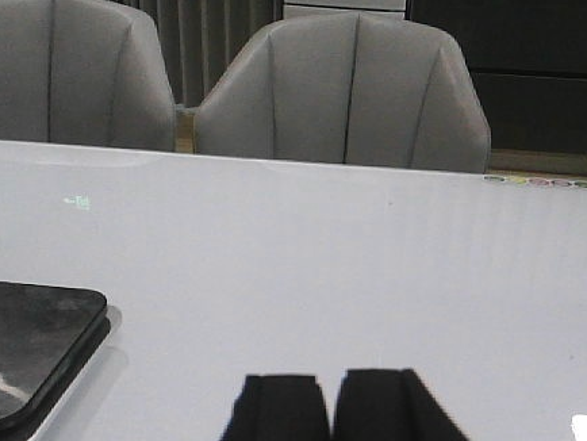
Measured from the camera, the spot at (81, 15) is 1175 millimetres away.
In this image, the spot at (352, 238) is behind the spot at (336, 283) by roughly 89 millimetres.
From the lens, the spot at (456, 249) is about 640 millimetres away.
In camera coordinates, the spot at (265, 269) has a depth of 587 millimetres.
